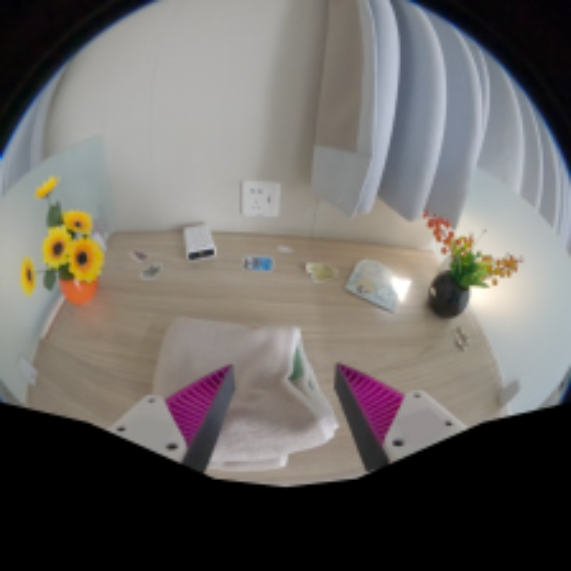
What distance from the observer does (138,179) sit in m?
0.426

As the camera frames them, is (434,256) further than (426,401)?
Yes

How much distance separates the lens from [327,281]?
450 mm

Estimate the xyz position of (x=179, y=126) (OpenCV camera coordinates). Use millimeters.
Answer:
(-236, -352, 355)

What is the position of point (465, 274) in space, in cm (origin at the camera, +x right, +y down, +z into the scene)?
(36.2, -2.2, 34.0)

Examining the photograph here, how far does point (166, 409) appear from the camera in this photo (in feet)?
0.279

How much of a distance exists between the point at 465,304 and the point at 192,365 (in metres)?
0.516

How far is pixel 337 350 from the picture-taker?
1.090ft

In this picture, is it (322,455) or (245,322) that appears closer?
(322,455)

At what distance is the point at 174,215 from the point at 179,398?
52.9 cm

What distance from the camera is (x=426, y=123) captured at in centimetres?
25.1

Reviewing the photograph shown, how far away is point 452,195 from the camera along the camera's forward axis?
13.65 inches

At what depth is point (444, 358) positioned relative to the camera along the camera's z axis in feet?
1.069

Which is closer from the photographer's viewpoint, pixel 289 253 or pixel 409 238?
pixel 289 253

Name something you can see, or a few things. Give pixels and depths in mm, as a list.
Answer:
- small white box (200, 243): 459 mm
- wooden table (128, 345): 283 mm
- dark pot (449, 294): 367 mm

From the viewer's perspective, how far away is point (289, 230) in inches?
22.09

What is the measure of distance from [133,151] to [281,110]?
36.7cm

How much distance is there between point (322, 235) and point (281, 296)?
0.819 ft
